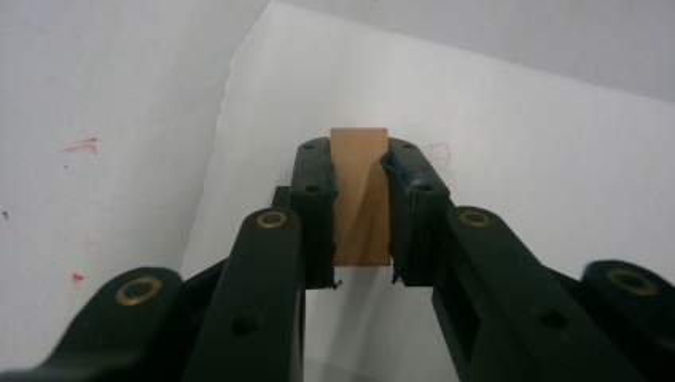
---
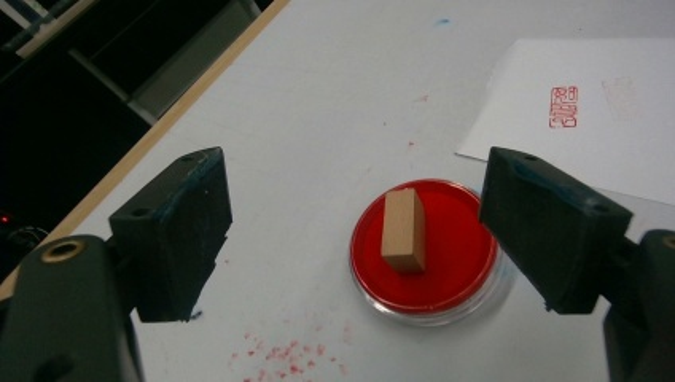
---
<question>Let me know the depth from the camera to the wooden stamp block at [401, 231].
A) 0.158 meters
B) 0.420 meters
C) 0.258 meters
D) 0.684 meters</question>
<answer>A</answer>
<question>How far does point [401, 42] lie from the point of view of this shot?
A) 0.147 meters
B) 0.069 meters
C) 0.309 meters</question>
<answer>C</answer>
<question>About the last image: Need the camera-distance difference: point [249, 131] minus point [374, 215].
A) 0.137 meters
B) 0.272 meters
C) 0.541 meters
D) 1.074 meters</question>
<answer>A</answer>
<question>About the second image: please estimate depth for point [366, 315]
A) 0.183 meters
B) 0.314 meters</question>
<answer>A</answer>
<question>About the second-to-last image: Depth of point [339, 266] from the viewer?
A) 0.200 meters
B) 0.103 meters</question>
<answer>B</answer>
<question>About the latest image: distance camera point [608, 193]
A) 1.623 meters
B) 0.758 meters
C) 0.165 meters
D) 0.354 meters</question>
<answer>C</answer>
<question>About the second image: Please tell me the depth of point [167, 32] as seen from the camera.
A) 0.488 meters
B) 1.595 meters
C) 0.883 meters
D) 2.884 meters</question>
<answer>B</answer>
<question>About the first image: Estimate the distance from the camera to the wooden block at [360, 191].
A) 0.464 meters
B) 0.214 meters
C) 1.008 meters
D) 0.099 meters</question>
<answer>D</answer>
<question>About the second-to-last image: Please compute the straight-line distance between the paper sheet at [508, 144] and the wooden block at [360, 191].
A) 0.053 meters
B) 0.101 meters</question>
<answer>A</answer>
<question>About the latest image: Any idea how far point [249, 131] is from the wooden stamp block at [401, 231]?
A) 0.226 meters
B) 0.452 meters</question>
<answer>A</answer>
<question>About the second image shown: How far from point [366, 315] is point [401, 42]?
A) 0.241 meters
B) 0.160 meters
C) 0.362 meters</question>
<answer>A</answer>
